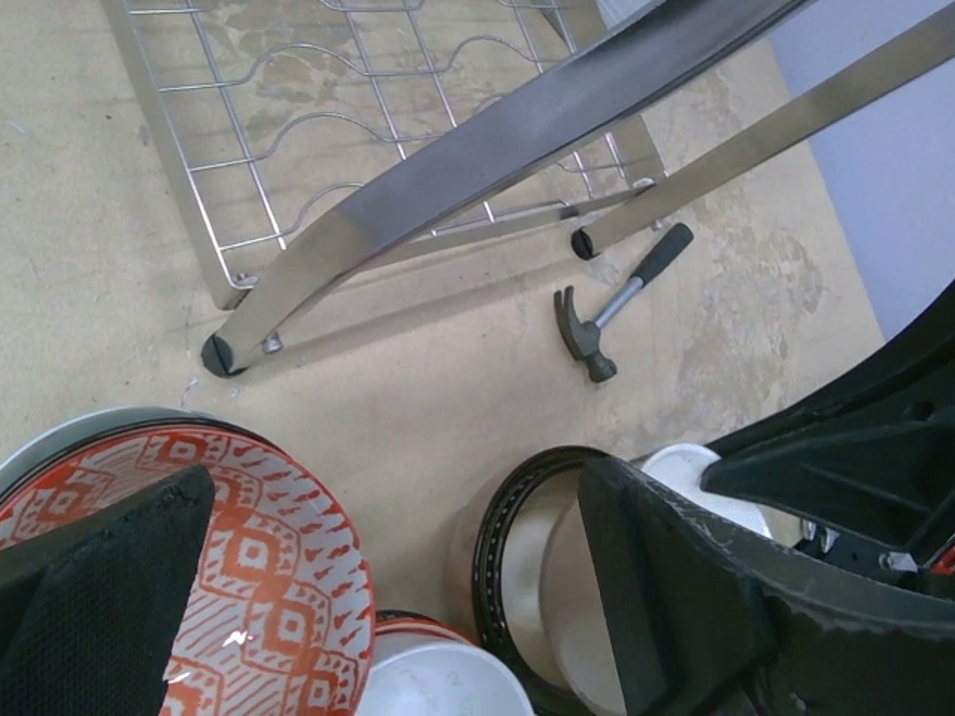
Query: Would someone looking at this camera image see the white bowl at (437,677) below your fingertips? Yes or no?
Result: Yes
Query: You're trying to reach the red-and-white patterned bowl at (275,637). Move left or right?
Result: left
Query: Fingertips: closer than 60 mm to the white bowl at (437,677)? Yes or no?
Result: No
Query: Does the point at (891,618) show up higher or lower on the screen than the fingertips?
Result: Lower
